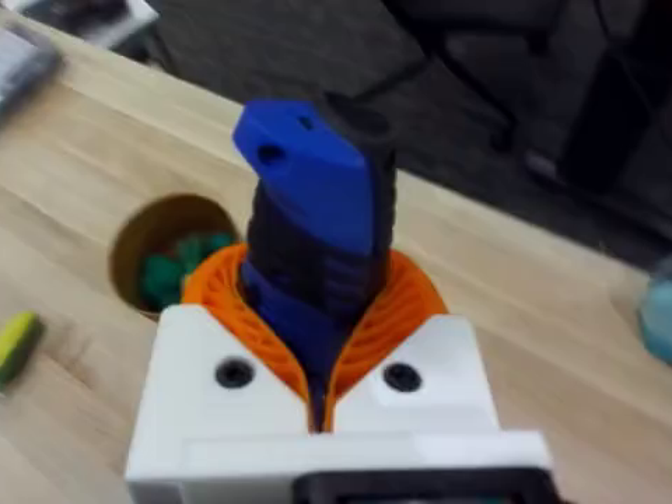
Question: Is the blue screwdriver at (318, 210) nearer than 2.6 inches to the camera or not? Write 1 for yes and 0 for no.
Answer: 0

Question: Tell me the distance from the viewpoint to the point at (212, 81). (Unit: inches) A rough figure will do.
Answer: 70 inches

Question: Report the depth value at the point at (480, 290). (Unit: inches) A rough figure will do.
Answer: 23 inches

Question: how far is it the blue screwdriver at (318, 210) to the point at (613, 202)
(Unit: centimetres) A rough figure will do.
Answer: 136 centimetres

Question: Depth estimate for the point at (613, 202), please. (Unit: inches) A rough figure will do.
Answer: 52 inches

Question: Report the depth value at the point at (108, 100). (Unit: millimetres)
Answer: 792 millimetres

